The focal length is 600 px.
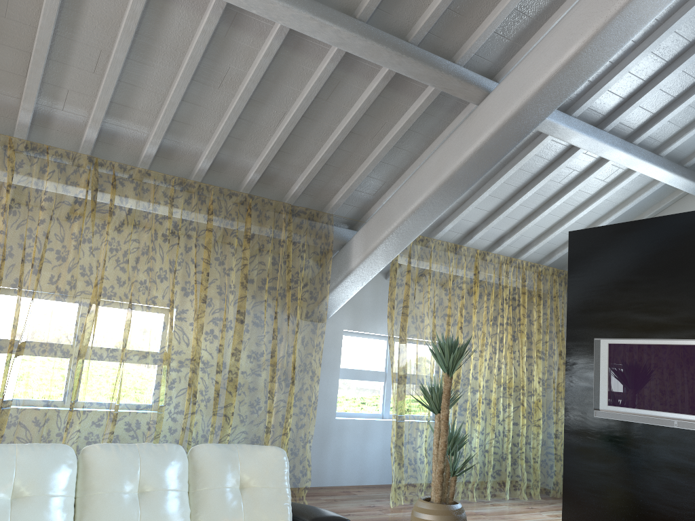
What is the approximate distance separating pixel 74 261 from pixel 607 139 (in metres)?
7.94

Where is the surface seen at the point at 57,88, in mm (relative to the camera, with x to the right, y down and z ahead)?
(-1938, -1149, 4021)

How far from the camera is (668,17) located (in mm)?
4361

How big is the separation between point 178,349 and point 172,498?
7605 millimetres

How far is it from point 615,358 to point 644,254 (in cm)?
87

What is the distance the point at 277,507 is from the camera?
281 centimetres

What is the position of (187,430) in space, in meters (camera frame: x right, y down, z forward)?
(-2.50, 2.65, 9.40)

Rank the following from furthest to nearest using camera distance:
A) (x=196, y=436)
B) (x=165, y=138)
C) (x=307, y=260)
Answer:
1. (x=307, y=260)
2. (x=196, y=436)
3. (x=165, y=138)

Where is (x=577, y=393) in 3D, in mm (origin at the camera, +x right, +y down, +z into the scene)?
(1960, 1132, 5136)

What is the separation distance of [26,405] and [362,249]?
632 centimetres

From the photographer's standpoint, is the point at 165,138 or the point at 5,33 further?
the point at 165,138

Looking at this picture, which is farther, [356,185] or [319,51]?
[356,185]

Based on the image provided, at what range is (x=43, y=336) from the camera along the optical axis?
9296mm

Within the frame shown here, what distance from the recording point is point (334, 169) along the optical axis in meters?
5.17

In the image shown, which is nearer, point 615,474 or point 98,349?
point 615,474

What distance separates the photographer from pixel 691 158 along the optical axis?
5822 millimetres

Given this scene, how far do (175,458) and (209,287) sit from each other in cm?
787

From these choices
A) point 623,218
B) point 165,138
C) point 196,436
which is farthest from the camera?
point 196,436

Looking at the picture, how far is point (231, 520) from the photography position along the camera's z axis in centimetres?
271

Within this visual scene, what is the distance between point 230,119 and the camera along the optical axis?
4.41 meters

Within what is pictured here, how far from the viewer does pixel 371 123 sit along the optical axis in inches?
188

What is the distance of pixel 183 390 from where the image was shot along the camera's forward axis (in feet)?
31.9

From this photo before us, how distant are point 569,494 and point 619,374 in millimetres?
1127
